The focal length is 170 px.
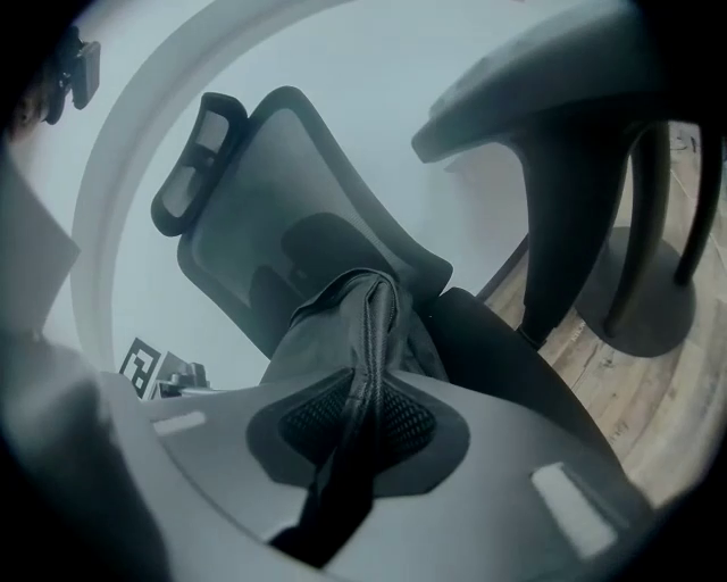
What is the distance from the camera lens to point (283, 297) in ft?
1.150

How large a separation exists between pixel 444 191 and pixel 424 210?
0.063 meters

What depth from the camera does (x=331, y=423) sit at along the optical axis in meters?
0.079

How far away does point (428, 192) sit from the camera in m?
0.307

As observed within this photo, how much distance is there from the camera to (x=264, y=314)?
0.363 meters

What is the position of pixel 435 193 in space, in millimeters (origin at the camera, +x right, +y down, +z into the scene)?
(145, -190, 309)

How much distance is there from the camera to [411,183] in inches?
11.72

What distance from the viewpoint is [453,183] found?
0.303m

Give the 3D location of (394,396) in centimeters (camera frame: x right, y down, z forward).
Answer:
(1.5, 5.5, 7.8)

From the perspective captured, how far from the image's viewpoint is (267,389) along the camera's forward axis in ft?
0.212

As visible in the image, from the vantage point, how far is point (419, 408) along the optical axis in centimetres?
6.4

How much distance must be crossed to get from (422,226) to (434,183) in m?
0.093

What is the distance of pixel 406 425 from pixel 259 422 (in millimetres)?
66
